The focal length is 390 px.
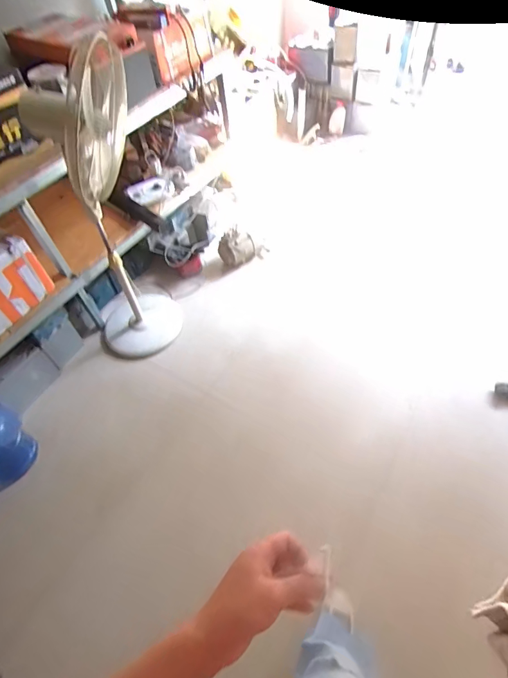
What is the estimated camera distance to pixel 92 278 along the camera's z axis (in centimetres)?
177.7

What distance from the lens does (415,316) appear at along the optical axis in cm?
208.4

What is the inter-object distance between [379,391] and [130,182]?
1.499 meters

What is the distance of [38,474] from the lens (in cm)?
156.4

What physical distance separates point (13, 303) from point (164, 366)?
2.226 ft

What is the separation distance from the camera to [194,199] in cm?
205.8

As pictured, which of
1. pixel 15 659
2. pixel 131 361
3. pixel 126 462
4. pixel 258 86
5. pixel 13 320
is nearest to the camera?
pixel 15 659

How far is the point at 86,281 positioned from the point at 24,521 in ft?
3.227

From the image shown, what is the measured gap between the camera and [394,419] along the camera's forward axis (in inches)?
63.23

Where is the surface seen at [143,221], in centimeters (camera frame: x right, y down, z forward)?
(-50.9, -53.8, 180.9)

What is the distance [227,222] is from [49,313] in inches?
42.75

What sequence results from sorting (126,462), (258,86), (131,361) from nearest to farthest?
(126,462), (131,361), (258,86)

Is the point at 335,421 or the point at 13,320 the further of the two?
the point at 335,421

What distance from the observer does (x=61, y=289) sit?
165.1 cm

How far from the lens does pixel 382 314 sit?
211.0 cm

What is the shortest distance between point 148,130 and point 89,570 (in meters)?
1.969

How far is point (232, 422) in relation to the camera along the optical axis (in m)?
1.770

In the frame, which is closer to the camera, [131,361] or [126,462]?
[126,462]

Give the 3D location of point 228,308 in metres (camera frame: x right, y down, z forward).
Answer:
(-0.129, -0.156, 2.011)

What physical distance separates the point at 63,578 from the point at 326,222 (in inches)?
93.18

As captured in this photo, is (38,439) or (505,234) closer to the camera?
(38,439)

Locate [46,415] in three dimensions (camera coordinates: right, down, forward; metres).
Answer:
(-0.890, 0.330, 1.694)

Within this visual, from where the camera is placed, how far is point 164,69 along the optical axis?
1.531 m
